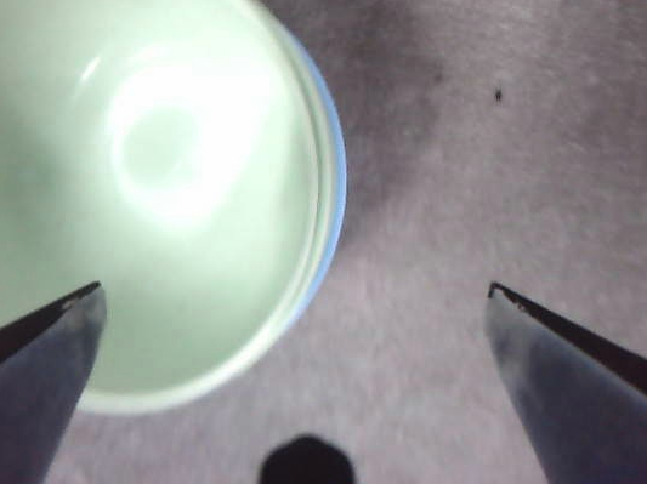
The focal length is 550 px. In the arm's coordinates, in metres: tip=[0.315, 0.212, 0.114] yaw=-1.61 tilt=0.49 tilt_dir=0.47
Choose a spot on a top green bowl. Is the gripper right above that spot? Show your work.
Top green bowl: pixel (120, 157)
Going straight down, the gripper lands at: (326, 281)
Offset right in the picture ≈ -0.099 m
Offset up in the picture ≈ 0.044 m
Picture right, in the arm's axes = (cos(yaw), sin(yaw)) = (cos(-1.61), sin(-1.61)) = (-0.039, -0.999)
Picture up, in the arm's axes = (-sin(yaw), cos(yaw)) = (0.999, -0.039)
Move = offset right * picture right + offset up * picture up = -0.099 * (-0.039, -0.999) + 0.044 * (0.999, -0.039) = (0.048, 0.097) m
New position = tip + move = (0.315, 0.212) + (0.048, 0.097) = (0.363, 0.309) m
Distance to move = sqrt(0.048^2 + 0.097^2) = 0.108 m
Lined up (within 0.02 m)? 0.108 >= 0.02, so no
